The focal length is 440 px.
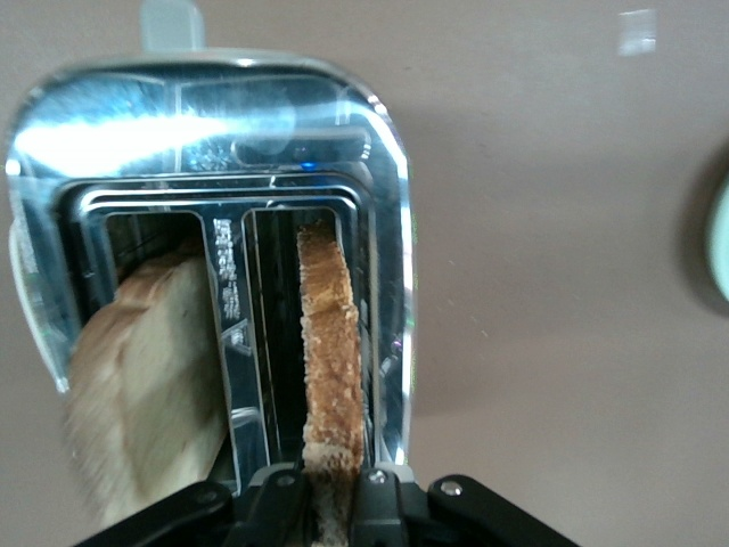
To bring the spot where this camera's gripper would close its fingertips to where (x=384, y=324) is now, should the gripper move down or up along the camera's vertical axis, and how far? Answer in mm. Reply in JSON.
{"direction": "up", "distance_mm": 43}

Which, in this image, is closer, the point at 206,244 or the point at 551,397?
the point at 206,244

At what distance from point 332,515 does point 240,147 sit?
12.3 cm

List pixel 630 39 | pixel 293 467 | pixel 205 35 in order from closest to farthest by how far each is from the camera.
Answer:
pixel 293 467 < pixel 205 35 < pixel 630 39

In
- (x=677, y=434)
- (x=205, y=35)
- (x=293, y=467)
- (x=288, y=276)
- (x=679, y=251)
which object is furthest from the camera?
(x=677, y=434)

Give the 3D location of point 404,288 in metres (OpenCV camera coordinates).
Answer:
(0.015, 0.004, 0.184)

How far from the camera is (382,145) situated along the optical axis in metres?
0.163

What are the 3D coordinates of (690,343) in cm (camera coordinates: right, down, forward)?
(31.3, 6.3, 42.5)

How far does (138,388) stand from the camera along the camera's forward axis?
6.12 inches

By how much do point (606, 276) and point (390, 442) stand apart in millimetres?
286

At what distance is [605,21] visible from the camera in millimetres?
326

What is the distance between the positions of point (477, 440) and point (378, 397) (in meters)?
0.282

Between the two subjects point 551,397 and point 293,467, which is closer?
point 293,467

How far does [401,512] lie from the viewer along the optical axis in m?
0.102

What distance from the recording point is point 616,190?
1.210 feet

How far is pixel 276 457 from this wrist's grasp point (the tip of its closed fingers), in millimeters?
60

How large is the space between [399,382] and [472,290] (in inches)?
8.03

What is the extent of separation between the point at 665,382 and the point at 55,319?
0.504 m

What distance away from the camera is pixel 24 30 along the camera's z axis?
293 mm

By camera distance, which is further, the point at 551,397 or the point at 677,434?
the point at 677,434

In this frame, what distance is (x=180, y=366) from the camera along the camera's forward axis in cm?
18.5

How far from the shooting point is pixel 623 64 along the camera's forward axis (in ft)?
1.106

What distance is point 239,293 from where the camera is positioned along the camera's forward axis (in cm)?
17.7

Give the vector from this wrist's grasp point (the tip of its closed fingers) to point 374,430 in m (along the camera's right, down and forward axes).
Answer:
(0.013, 0.008, 0.040)

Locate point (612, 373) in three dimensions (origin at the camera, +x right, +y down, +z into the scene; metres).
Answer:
(0.238, 0.092, 0.427)

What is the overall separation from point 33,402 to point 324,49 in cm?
38.0

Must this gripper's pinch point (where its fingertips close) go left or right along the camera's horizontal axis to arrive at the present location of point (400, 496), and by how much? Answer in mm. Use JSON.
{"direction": "right", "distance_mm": 19}
